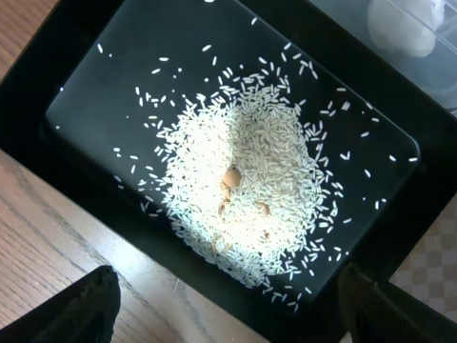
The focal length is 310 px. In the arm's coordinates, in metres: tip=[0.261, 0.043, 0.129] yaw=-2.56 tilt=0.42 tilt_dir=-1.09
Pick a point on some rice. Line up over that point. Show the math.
Rice: at (244, 191)
Going straight down, the gripper lands at: (217, 210)
Error right in the image ≈ 0.020 m
Error up in the image ≈ 0.014 m
Image right, in the arm's axes = (cos(yaw), sin(yaw)) = (cos(-2.56), sin(-2.56)) = (-0.836, -0.549)
Image up, in the arm's axes = (-sin(yaw), cos(yaw)) = (0.549, -0.836)
Move = error right × image right + error up × image up = 0.020 × (-0.836, -0.549) + 0.014 × (0.549, -0.836) = (-0.009, -0.023) m
Goal = tip + move = (0.261, 0.043) + (-0.009, -0.023) = (0.252, 0.020) m
Distance to move = √((-0.009)² + (-0.023)²) = 0.025 m
Lined up before the move (within 0.02 m)? 0.025 ≥ 0.02, so no
